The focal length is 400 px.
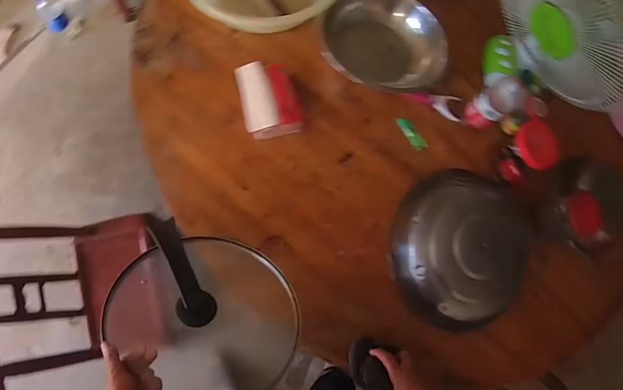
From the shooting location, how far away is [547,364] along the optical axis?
31.32 inches

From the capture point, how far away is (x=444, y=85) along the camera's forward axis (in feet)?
2.723

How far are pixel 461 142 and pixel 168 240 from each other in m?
0.608

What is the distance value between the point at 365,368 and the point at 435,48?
2.136 feet

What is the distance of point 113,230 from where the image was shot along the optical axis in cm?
100.7

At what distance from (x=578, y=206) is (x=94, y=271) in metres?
1.203

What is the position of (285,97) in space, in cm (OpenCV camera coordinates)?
(-4.6, -18.0, 72.1)

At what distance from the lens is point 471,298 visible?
0.703 metres

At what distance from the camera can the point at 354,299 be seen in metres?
0.704

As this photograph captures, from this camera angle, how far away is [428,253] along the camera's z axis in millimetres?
691

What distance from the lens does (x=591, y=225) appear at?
27.57 inches

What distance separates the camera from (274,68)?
0.734 metres

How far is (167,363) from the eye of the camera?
1130mm

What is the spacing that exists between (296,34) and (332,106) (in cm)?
17.6

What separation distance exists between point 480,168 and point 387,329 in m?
0.383

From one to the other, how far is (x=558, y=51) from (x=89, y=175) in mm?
1433

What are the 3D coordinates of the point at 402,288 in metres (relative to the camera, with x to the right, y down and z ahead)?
(0.169, 0.169, 0.709)

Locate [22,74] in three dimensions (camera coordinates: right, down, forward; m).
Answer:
(-1.248, -0.564, 1.362)
